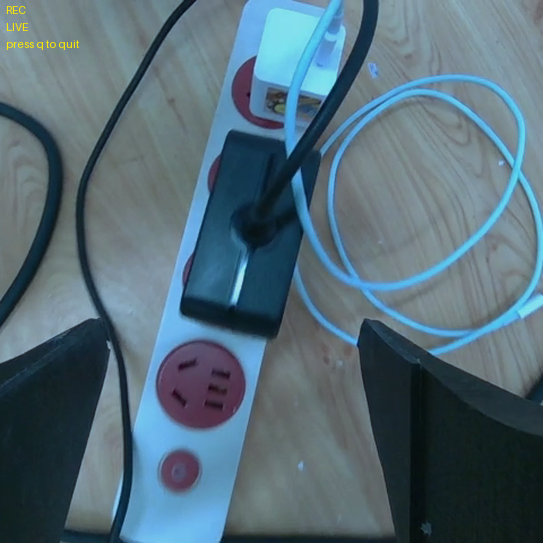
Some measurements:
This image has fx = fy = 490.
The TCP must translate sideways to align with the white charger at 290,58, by 0.8 in to the right.
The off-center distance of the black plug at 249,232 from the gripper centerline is 0.2 in to the right.
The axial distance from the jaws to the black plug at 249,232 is 0.7 in.
